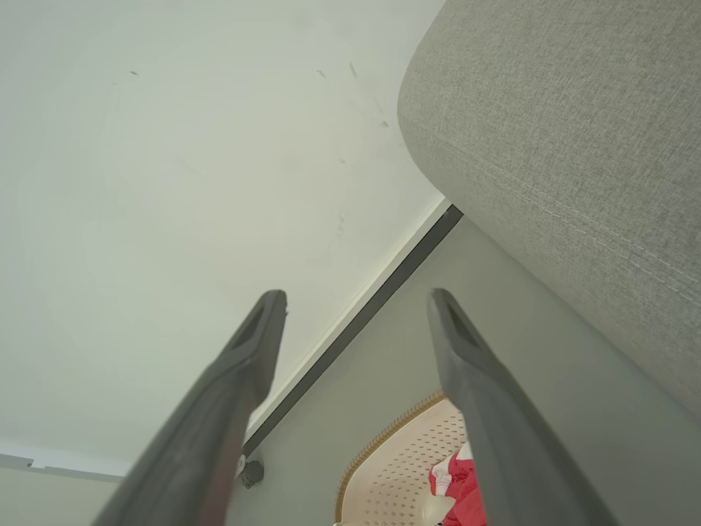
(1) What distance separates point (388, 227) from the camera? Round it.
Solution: about 70 centimetres
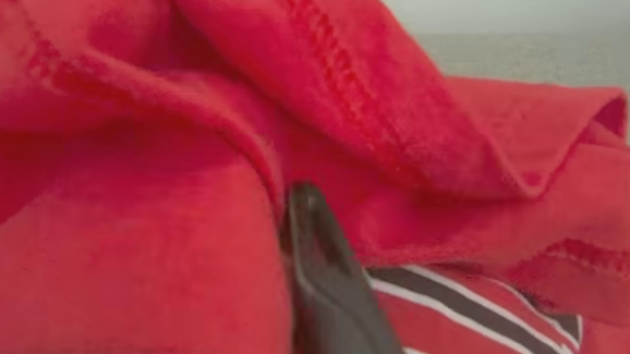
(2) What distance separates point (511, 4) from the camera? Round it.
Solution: about 45 centimetres
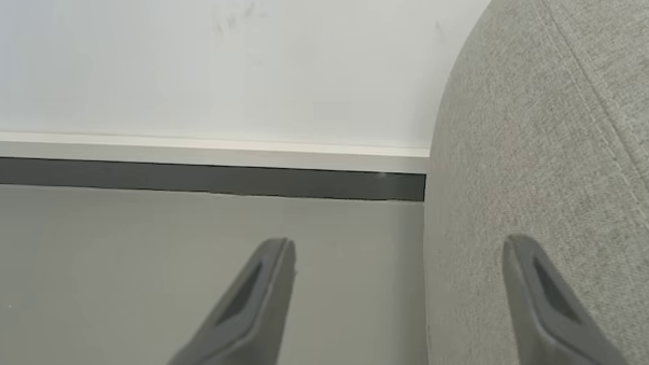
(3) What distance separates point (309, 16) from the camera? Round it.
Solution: about 47 centimetres
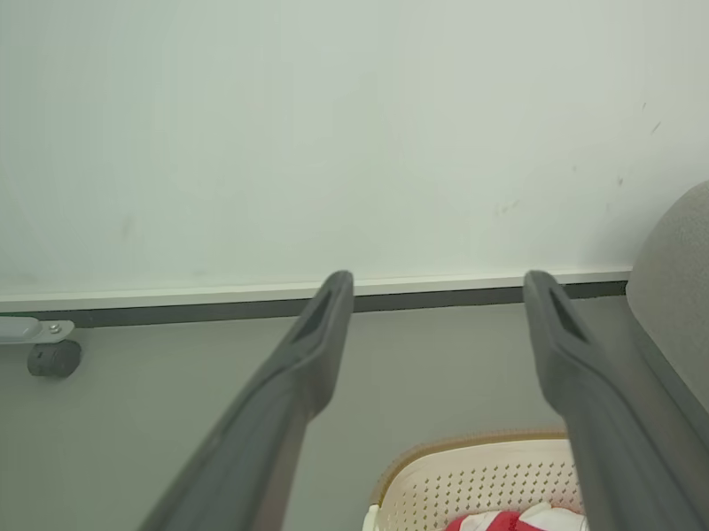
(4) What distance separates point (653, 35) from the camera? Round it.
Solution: about 52 centimetres
